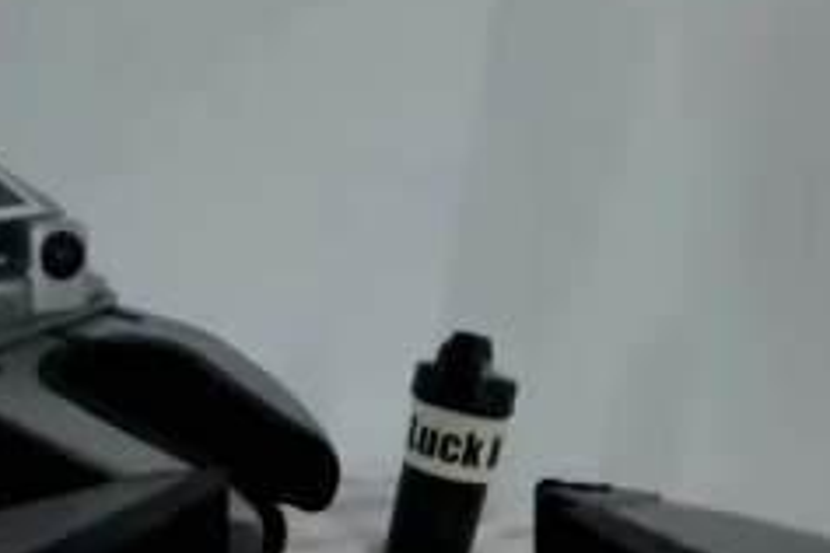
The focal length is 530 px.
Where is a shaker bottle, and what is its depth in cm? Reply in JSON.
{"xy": [446, 460], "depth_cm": 38.0}
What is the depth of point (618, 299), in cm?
58.9
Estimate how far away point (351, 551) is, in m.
0.429
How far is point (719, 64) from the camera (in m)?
0.550
